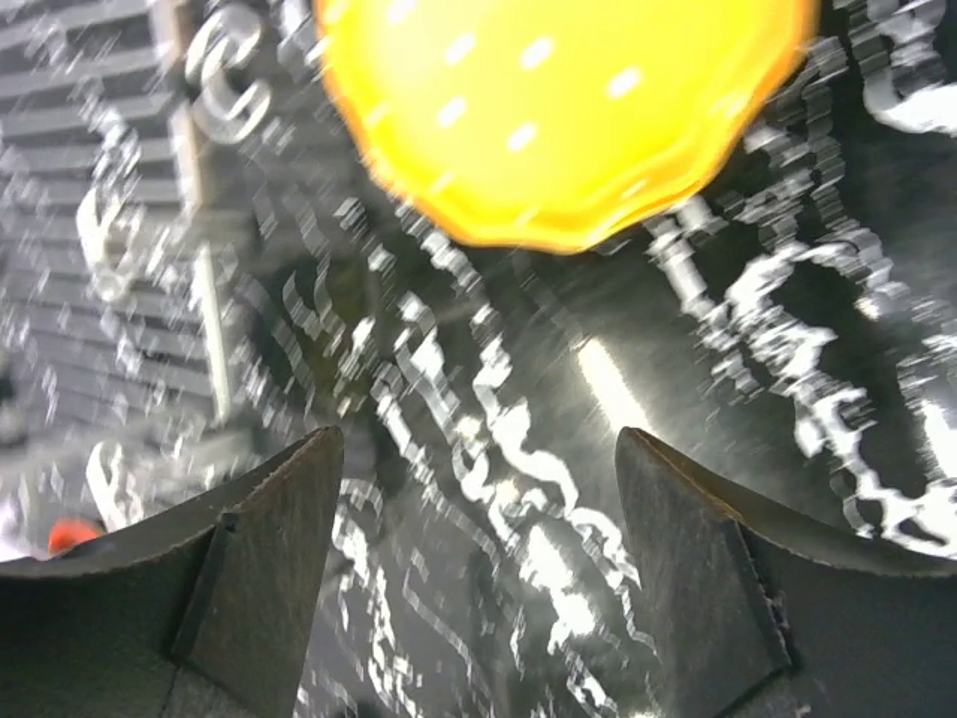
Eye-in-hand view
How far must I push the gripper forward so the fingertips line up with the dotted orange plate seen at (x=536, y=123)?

Around 6.3 in to go.

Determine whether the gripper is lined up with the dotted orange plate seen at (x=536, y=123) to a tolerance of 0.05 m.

Yep.

